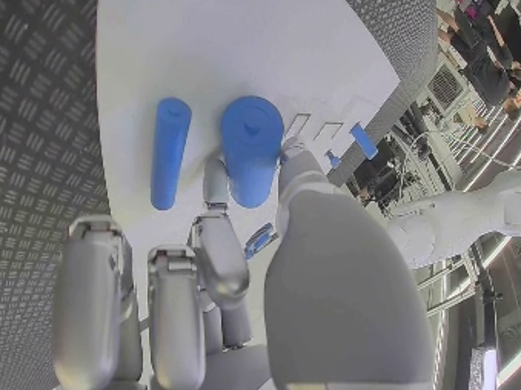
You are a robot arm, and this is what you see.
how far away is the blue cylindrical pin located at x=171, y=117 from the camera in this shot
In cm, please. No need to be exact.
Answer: 7
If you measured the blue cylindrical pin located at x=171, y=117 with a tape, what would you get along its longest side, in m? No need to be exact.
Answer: 0.05
